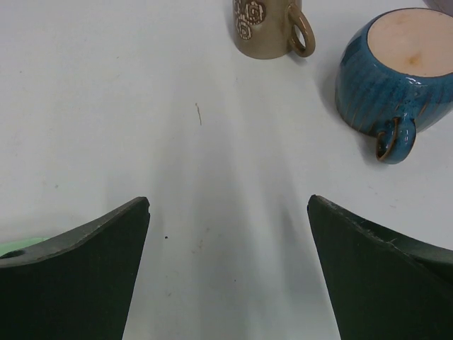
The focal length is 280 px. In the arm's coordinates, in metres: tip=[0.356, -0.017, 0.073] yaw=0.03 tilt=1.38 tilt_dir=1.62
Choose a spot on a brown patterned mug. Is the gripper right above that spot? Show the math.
Brown patterned mug: pixel (269, 28)
Spot straight below the gripper: (239, 232)
Error right in the image ≈ 0.034 m
Error up in the image ≈ 0.172 m
Image right, in the arm's axes = (cos(yaw), sin(yaw)) = (cos(0.03), sin(0.03)) = (1.000, 0.030)
Image up, in the arm's axes = (-sin(yaw), cos(yaw)) = (-0.030, 1.000)
Move = error right × image right + error up × image up = 0.034 × (1.000, 0.030) + 0.172 × (-0.030, 1.000) = (0.029, 0.173) m
New position = tip + move = (0.356, -0.017) + (0.029, 0.173) = (0.385, 0.156) m
Distance to move = √(0.029² + 0.173²) = 0.175 m
Lined up (within 0.02 m)? 0.175 ≥ 0.02, so no
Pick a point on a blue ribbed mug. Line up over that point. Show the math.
Blue ribbed mug: pixel (393, 74)
Spot straight below the gripper: (239, 232)
Error right in the image ≈ 0.106 m
Error up in the image ≈ 0.081 m
Image right, in the arm's axes = (cos(yaw), sin(yaw)) = (cos(0.03), sin(0.03)) = (1.000, 0.030)
Image up, in the arm's axes = (-sin(yaw), cos(yaw)) = (-0.030, 1.000)
Move = error right × image right + error up × image up = 0.106 × (1.000, 0.030) + 0.081 × (-0.030, 1.000) = (0.104, 0.084) m
New position = tip + move = (0.356, -0.017) + (0.104, 0.084) = (0.460, 0.067) m
Distance to move = √(0.104² + 0.084²) = 0.134 m
Already lined up (within 0.02 m)? 0.134 ≥ 0.02, so no
